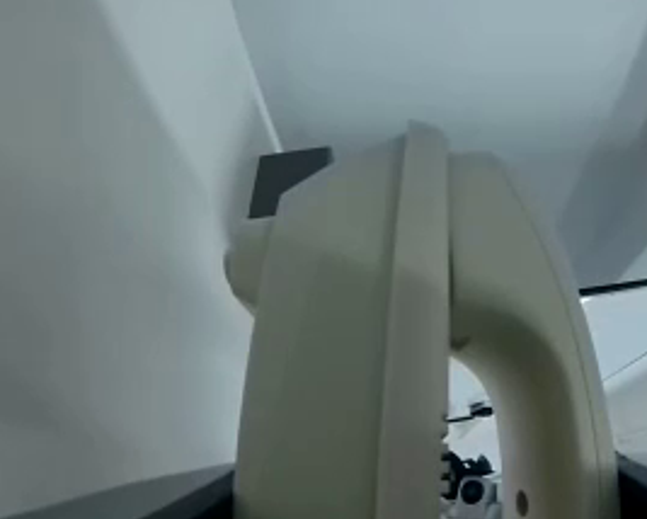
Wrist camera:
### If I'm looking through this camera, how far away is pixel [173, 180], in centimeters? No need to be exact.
23 cm

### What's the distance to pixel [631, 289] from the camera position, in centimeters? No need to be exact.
52 cm

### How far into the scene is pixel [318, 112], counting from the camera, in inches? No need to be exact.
24 in

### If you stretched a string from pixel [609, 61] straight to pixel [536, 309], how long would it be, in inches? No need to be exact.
26 in

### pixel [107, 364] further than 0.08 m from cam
yes

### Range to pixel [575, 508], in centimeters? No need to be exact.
6 cm

